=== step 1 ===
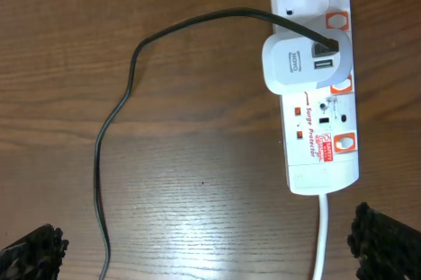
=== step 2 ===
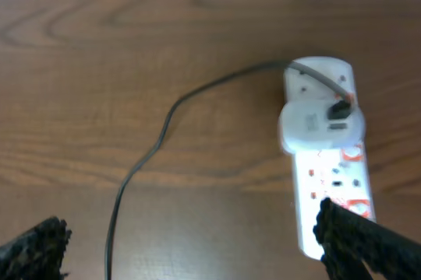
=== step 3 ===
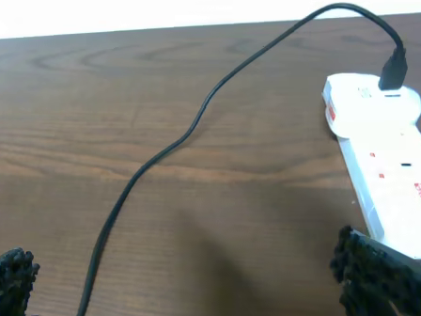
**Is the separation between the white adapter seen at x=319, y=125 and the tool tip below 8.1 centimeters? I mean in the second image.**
no

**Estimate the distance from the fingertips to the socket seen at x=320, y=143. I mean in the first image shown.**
I'd put it at 20.9 centimeters.

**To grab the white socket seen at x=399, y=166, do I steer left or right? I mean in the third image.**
Right, I think.

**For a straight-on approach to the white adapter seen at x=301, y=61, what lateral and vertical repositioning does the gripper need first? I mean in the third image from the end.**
8.2 centimeters to the right and 2.8 centimeters up in the tool frame.

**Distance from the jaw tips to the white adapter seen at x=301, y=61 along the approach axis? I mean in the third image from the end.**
15.9 centimeters in the pointing direction.

